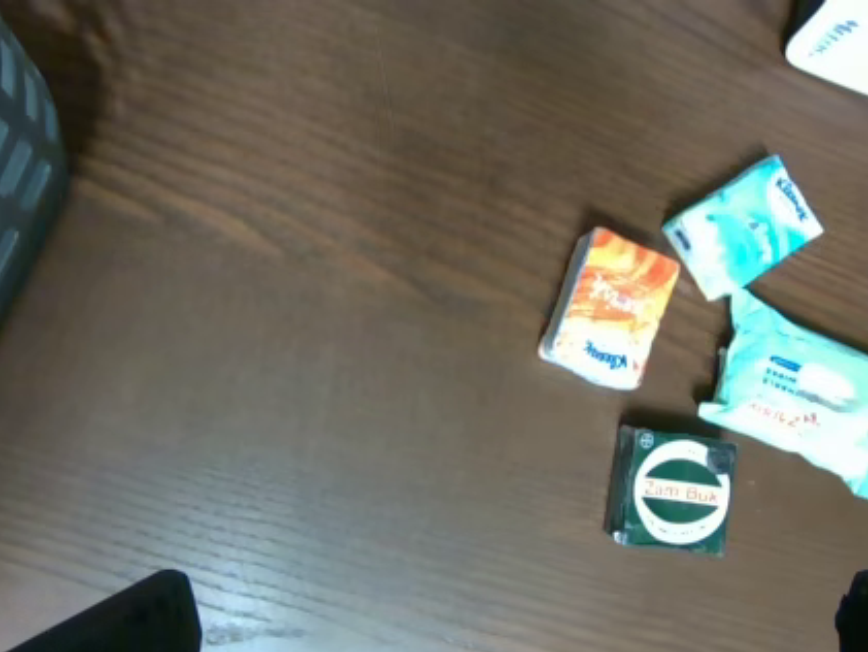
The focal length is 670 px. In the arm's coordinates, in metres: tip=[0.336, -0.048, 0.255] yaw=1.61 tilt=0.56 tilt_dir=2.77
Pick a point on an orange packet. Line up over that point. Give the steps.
Orange packet: at (596, 343)
Going straight down, the gripper lands at: (387, 463)
Error right in the picture: about 0.105 m
Error up in the picture: about 0.064 m
Picture right, in the arm's axes = (cos(yaw), sin(yaw)) = (cos(1.61), sin(1.61)) = (-0.039, 0.999)
Picture up, in the arm's axes = (-sin(yaw), cos(yaw)) = (-0.999, -0.039)
Move = error right * picture right + error up * picture up = 0.105 * (-0.039, 0.999) + 0.064 * (-0.999, -0.039) = (-0.068, 0.102) m
New position = tip + move = (0.336, -0.048) + (-0.068, 0.102) = (0.268, 0.054) m
Distance to move = sqrt((-0.068)^2 + 0.102^2) = 0.123 m
Already lined up (within 0.02 m)? 0.123 >= 0.02, so no
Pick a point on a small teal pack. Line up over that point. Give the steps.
Small teal pack: at (739, 234)
Going straight down, the gripper lands at: (387, 463)
Error right in the picture: about 0.185 m
Error up in the picture: about 0.126 m
Picture right, in the arm's axes = (cos(yaw), sin(yaw)) = (cos(1.61), sin(1.61)) = (-0.039, 0.999)
Picture up, in the arm's axes = (-sin(yaw), cos(yaw)) = (-0.999, -0.039)
Move = error right * picture right + error up * picture up = 0.185 * (-0.039, 0.999) + 0.126 * (-0.999, -0.039) = (-0.133, 0.180) m
New position = tip + move = (0.336, -0.048) + (-0.133, 0.180) = (0.203, 0.132) m
Distance to move = sqrt((-0.133)^2 + 0.180^2) = 0.224 m
Already lined up (within 0.02 m)? 0.224 >= 0.02, so no
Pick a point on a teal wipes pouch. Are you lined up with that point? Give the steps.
Teal wipes pouch: at (811, 395)
Going straight down, the gripper lands at: (387, 463)
Error right in the picture: about 0.228 m
Error up in the picture: about 0.038 m
Picture right, in the arm's axes = (cos(yaw), sin(yaw)) = (cos(1.61), sin(1.61)) = (-0.039, 0.999)
Picture up, in the arm's axes = (-sin(yaw), cos(yaw)) = (-0.999, -0.039)
Move = error right * picture right + error up * picture up = 0.228 * (-0.039, 0.999) + 0.038 * (-0.999, -0.039) = (-0.047, 0.226) m
New position = tip + move = (0.336, -0.048) + (-0.047, 0.226) = (0.289, 0.178) m
Distance to move = sqrt((-0.047)^2 + 0.226^2) = 0.231 m
Lined up (within 0.02 m)? 0.231 >= 0.02, so no
